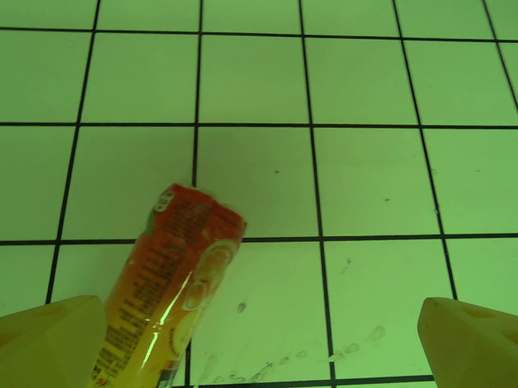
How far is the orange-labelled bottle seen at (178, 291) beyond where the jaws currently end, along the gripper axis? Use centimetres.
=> 7 centimeters
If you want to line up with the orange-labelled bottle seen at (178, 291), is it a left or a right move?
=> Left
